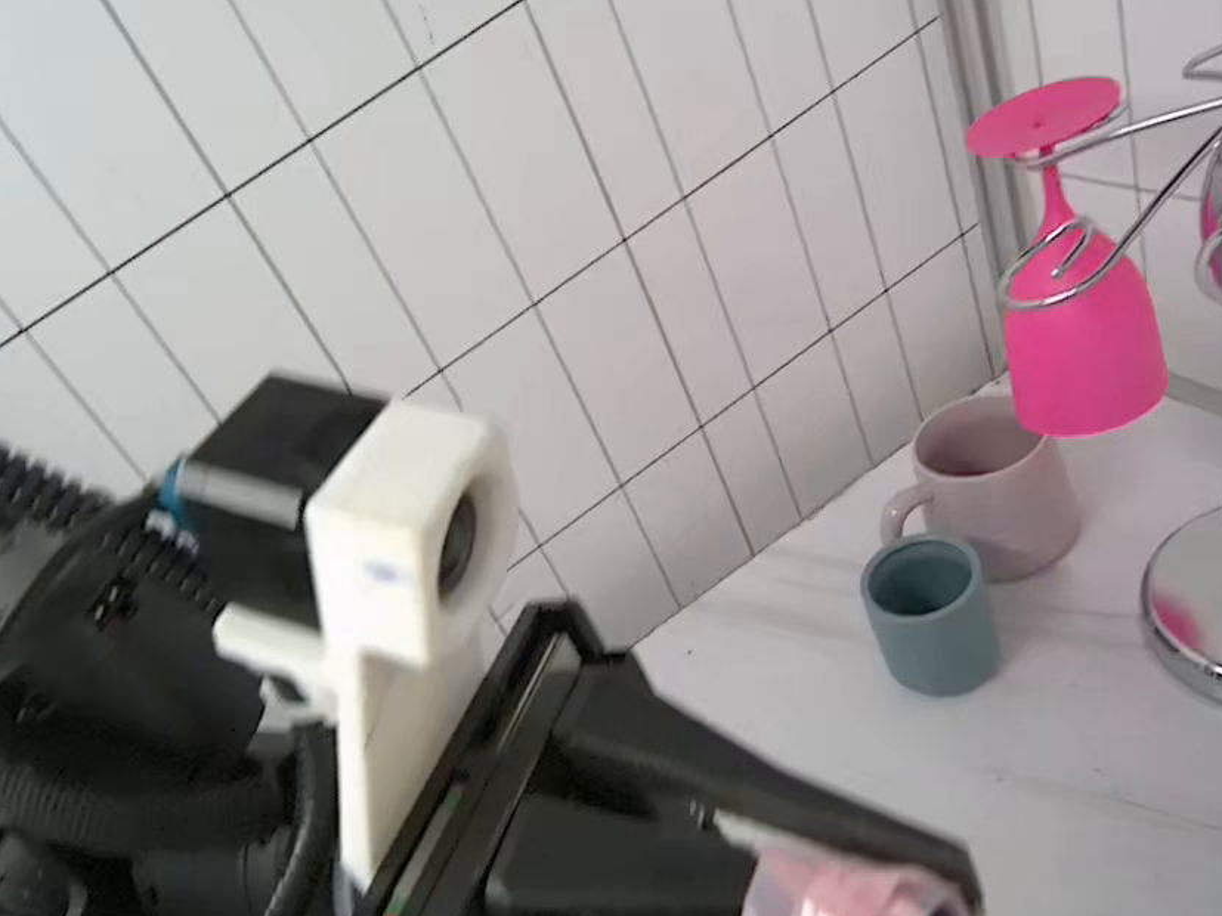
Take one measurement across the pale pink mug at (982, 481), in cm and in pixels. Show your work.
Physical size: about 11.5 cm
Edge pixels: (914, 458), (1080, 515)
Size in the image = sqrt((1080 - 914)^2 + (515 - 458)^2) = 176 px
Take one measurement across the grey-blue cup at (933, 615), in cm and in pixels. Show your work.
Physical size: about 7.1 cm
Edge pixels: (875, 635), (988, 597)
Size in the image = sqrt((988 - 875)^2 + (635 - 597)^2) = 119 px
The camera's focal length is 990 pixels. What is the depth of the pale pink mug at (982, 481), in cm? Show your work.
Distance = focal length * physical size / size in the image = 990 * 11.5 / 176 = 64.7 cm
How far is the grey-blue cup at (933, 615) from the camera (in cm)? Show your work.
Distance = focal length * physical size / size in the image = 990 * 7.1 / 119 = 59.1 cm
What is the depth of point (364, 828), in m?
0.186
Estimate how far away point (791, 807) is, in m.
0.183
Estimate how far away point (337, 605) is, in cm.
15.6
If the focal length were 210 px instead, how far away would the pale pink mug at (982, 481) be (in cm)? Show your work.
Distance = focal length * physical size / size in the image = 210 * 11.5 / 176 = 13.7 cm
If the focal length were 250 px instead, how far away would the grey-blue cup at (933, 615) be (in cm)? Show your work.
Distance = focal length * physical size / size in the image = 250 * 7.1 / 119 = 14.9 cm
